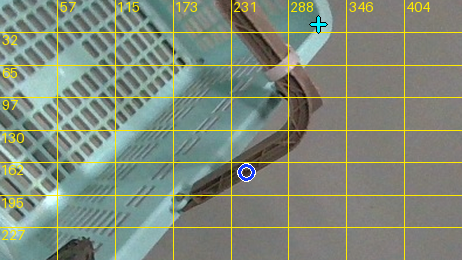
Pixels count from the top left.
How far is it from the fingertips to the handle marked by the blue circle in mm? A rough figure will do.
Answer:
About 195 mm.
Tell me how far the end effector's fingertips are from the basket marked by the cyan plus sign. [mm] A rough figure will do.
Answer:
About 367 mm.
